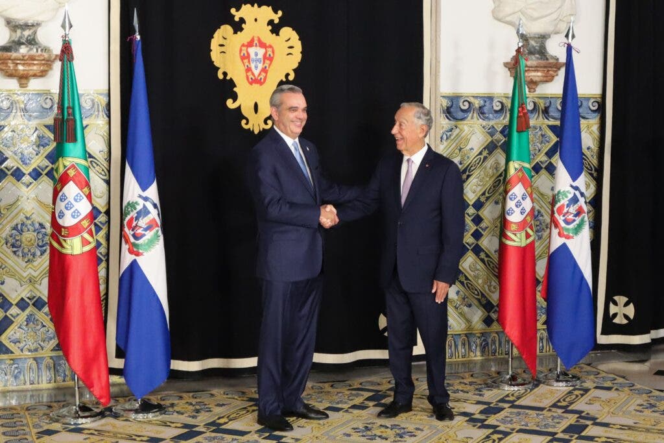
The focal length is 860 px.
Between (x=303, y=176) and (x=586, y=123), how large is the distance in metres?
2.43

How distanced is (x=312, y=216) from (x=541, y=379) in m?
2.07

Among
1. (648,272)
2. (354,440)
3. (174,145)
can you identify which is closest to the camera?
(354,440)

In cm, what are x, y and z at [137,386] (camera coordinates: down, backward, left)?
(92, -479, 108)

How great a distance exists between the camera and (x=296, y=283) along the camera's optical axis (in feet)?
15.1

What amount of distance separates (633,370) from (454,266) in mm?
2125

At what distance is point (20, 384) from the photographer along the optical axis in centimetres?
508

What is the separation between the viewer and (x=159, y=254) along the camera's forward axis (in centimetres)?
482

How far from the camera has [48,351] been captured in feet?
16.8

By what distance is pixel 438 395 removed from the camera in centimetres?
476

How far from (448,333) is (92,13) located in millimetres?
3064

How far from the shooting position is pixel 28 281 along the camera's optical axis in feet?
16.6

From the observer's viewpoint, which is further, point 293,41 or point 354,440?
point 293,41

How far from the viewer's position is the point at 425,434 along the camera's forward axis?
14.7 feet

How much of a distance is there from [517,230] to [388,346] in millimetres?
1085

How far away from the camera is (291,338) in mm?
4734

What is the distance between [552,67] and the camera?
19.2 feet

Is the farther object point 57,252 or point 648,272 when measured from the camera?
point 648,272

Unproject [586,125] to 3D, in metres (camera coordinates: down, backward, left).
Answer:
(-0.67, -6.04, -1.78)

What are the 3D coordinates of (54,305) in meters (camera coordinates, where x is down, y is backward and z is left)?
(0.45, -4.68, 1.51)

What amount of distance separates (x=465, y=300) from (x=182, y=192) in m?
2.06

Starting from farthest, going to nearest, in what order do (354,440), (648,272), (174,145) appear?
(648,272) > (174,145) > (354,440)
